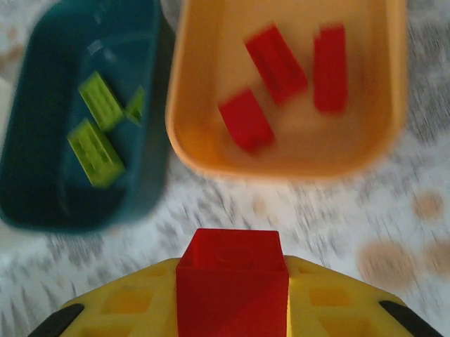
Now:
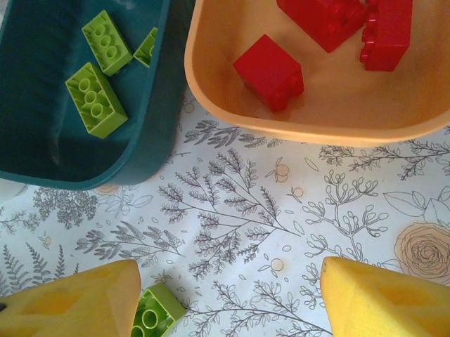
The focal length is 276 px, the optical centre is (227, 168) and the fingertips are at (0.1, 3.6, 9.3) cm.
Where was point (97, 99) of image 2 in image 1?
[97, 153]
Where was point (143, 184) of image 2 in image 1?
[142, 223]
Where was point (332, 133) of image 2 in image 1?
[294, 172]
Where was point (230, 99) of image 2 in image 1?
[209, 150]
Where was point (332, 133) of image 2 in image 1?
[294, 173]
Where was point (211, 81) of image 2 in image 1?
[192, 135]
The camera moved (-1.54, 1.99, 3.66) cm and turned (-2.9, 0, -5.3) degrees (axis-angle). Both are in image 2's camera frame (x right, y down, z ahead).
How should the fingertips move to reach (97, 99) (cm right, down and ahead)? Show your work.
Match in image 1: (97, 153)
Lens distortion: small
Corrected for the turn = (97, 153) rotated by (2.9, 0, 5.3) degrees = (99, 127)
Parallax in y = 127 - 99 = 28 px
Pixels from centre = 127 - 168 = -41 px
Depth = (focal length × move down - pixels from centre × move ahead) / parallax = (276 × 1.99 - (-41) × 3.66) / 28 = (549.24 - (-150.06)) / 28 = 699.3 / 28 = 25.0 cm
Right of the camera = (x - centre x) × depth / focal length = (97 - 227) × 25.0 / 276 = -11.8 cm
Down from the camera = (y - centre y) × depth / focal length = (99 - 168) × 25.0 / 276 = -6.2 cm
Offset = (right, down, depth) - fingertips = (-11.8, -6.2, 25.0) - (0.1, 3.6, 9.3) = (-11.9, -9.8, 15.7) cm
Is that point where the fingertips would close? no
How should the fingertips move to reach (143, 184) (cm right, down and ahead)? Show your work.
Match in image 1: (142, 223)
Lens distortion: small
Corrected for the turn = (142, 223) rotated by (2.9, 0, 5.3) degrees = (139, 201)
Parallax in y = 201 - 184 = 17 px
Pixels from centre = 201 - 168 = 33 px
Depth = (focal length × move down - pixels from centre × move ahead) / parallax = (276 × 1.99 - 33 × 3.66) / 17 = (549.24 - 120.78) / 17 = 428.46 / 17 = 25.2 cm
Right of the camera = (x - centre x) × depth / focal length = (143 - 227) × 25.2 / 276 = -7.7 cm
Down from the camera = (y - centre y) × depth / focal length = (184 - 168) × 25.2 / 276 = 1.5 cm
Offset = (right, down, depth) - fingertips = (-7.7, 1.5, 25.2) - (0.1, 3.6, 9.3) = (-7.8, -2.1, 15.9) cm
Is that point where the fingertips would close? no
